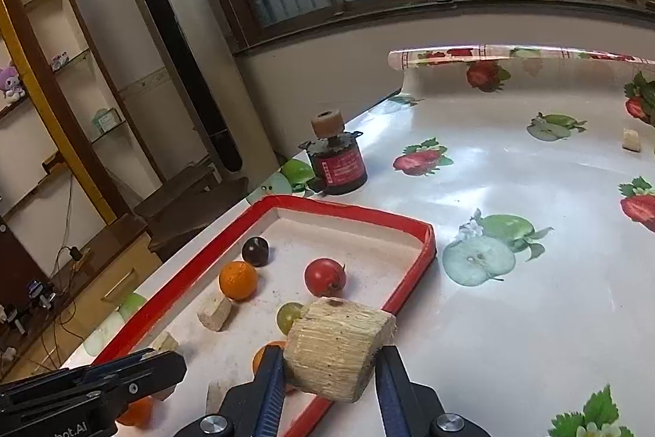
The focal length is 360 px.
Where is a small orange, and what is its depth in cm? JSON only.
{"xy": [239, 276], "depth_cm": 30.2}
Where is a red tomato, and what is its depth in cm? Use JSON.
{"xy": [324, 276], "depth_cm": 26.8}
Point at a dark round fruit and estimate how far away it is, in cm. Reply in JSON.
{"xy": [255, 250], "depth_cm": 33.4}
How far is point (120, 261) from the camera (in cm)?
156.9
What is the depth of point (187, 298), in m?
0.337
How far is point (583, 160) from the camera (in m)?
0.312
